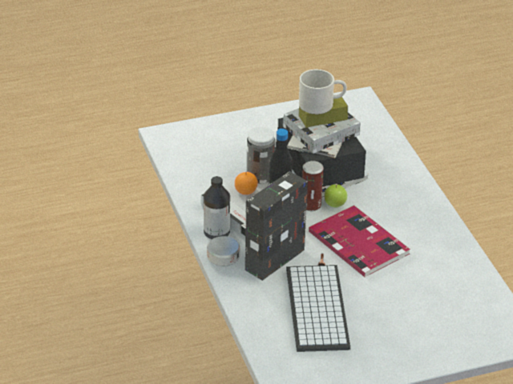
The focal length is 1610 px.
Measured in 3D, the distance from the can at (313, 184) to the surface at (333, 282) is 0.31 m.
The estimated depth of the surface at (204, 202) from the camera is 4.11 m.
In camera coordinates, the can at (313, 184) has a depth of 4.20 m.
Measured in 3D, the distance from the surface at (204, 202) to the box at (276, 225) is 0.23 m.
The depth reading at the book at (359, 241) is 4.14 m.
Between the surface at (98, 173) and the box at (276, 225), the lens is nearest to the box at (276, 225).
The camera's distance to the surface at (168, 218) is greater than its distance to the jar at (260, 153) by 1.08 m.
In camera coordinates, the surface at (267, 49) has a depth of 6.17 m.
